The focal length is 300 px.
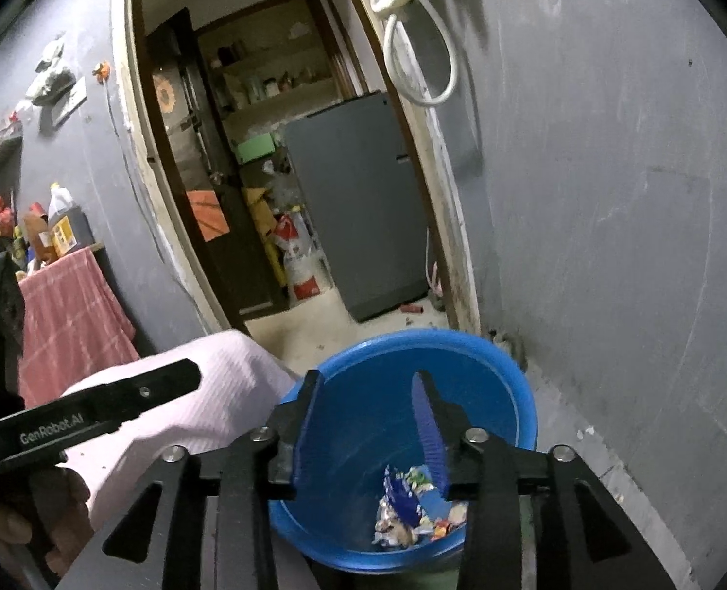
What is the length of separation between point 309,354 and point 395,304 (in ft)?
1.37

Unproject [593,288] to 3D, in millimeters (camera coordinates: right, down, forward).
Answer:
(428, -14, 437)

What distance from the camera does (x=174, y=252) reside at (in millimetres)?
679

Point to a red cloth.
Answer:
(71, 312)

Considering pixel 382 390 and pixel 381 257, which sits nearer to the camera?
pixel 382 390

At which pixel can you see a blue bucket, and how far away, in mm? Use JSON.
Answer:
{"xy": [489, 390], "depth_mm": 276}

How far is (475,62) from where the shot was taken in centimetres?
48.6

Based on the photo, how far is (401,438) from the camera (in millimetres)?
419

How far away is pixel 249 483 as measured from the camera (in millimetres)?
58

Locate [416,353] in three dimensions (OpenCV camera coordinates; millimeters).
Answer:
(63, 70, 346)

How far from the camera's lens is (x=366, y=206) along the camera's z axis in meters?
1.07

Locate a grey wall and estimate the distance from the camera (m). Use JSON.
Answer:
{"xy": [610, 220], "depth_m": 0.344}

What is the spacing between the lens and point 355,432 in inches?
15.09

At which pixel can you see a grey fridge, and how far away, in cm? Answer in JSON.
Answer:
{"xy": [357, 201], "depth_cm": 106.1}

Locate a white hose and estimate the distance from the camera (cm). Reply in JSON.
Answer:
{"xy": [453, 58], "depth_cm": 49.1}

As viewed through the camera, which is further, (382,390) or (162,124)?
(162,124)

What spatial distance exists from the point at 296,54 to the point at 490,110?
1.69m

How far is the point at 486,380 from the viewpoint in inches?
10.93

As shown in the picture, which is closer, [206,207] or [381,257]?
[381,257]

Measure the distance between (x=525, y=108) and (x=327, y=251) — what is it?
33.04 inches

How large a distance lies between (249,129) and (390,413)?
6.321ft

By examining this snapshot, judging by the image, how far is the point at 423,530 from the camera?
1.073ft
